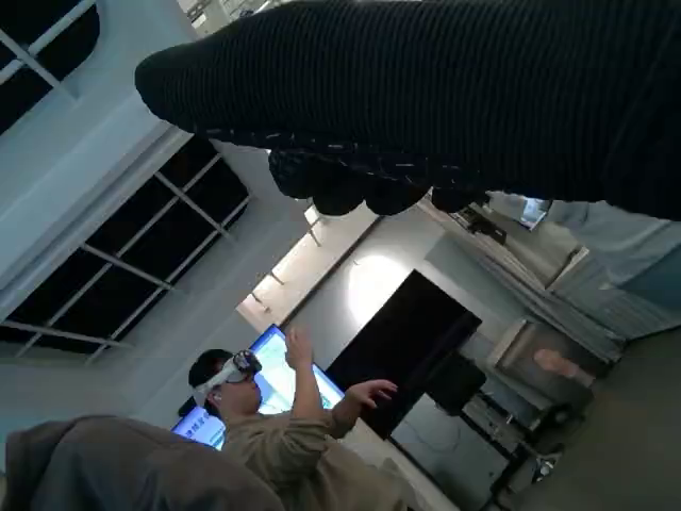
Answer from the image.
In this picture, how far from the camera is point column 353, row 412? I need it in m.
1.141 metres.

